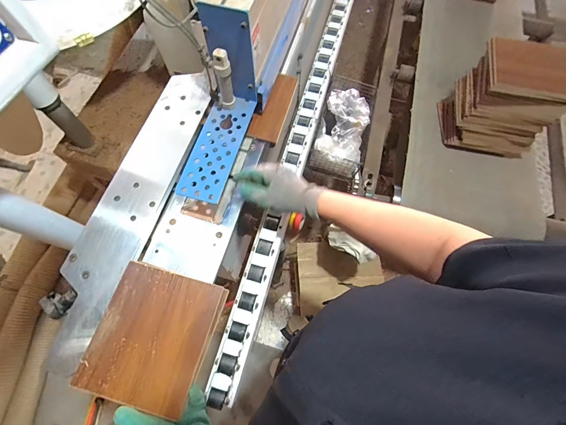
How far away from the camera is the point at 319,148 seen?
67.6 centimetres

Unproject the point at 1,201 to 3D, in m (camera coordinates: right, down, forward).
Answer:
(-0.434, -0.017, 0.443)

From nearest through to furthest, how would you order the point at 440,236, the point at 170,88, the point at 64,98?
the point at 440,236 < the point at 170,88 < the point at 64,98

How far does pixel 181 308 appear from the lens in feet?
1.461

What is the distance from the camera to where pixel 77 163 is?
97.6 cm

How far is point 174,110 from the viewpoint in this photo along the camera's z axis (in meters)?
0.591

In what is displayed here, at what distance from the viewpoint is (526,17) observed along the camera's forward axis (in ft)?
3.298

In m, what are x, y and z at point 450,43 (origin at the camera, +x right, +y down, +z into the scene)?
(0.729, -0.732, 1.247)

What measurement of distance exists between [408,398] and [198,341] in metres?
0.331

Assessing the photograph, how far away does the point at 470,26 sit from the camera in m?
1.092

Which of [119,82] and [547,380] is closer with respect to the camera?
[547,380]

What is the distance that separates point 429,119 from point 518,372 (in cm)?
86.5

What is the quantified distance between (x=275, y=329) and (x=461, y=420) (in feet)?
4.212

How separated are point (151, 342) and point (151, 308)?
0.048 metres

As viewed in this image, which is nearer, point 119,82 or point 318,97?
point 318,97

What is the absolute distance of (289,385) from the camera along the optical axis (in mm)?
247

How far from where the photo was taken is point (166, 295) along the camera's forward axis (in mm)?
451

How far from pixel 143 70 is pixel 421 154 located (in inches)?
39.11

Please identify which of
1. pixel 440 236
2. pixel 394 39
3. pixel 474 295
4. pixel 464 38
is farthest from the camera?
pixel 464 38

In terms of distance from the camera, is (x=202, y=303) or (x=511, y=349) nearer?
(x=511, y=349)

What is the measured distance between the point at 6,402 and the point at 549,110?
2.159 metres

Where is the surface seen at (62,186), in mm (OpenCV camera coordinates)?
(-1034, -123, 1344)

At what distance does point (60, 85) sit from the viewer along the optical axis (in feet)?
5.802
